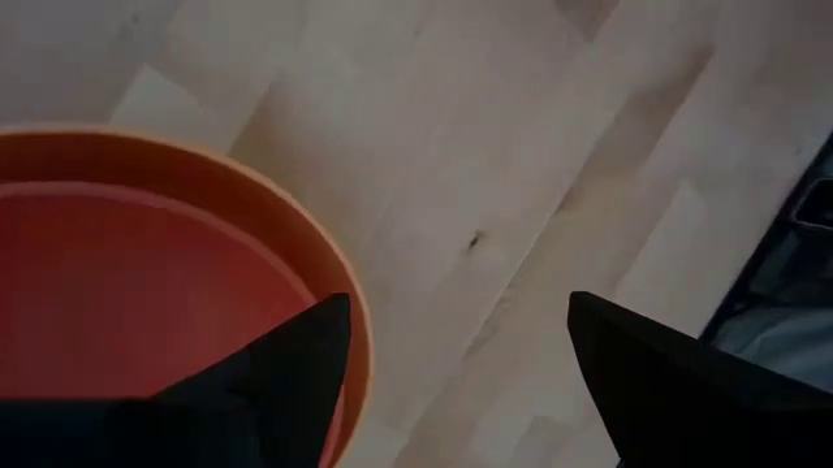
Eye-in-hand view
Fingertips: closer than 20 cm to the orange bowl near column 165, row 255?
yes
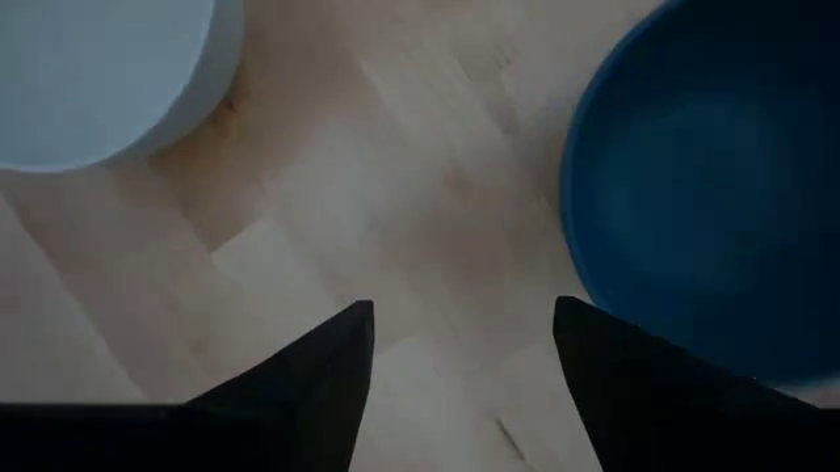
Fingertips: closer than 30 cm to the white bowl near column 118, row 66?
yes
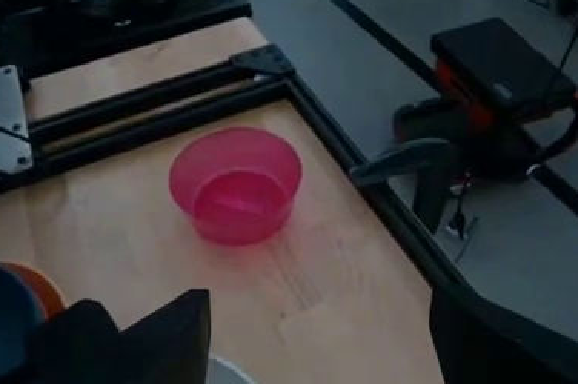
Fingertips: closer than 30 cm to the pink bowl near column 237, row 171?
no
